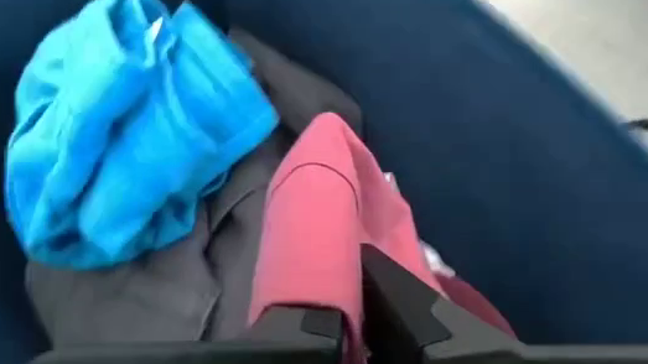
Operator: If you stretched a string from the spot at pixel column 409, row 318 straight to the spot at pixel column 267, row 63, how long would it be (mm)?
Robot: 243 mm.
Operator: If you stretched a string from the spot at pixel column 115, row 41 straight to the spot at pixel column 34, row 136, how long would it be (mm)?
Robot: 54 mm.
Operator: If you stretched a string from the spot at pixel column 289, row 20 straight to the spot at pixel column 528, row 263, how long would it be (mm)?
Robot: 206 mm.
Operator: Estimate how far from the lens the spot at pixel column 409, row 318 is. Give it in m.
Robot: 0.065 m.
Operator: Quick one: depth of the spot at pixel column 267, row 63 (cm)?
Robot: 27.8 cm.
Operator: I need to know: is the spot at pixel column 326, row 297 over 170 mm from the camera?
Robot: No.
